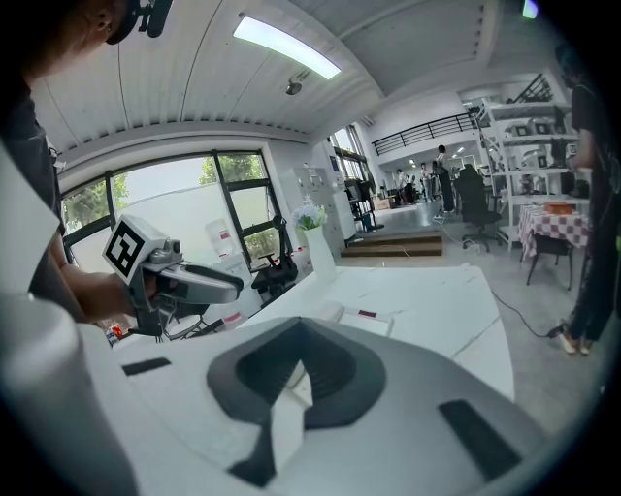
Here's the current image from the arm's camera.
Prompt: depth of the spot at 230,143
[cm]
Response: 203.1 cm

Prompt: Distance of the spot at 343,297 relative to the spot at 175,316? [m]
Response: 0.459 m

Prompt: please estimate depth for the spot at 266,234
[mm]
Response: 2762 mm

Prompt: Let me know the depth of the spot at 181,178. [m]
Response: 1.775 m

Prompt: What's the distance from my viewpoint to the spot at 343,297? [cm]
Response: 48.0 cm

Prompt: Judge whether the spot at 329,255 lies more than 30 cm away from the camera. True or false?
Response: True

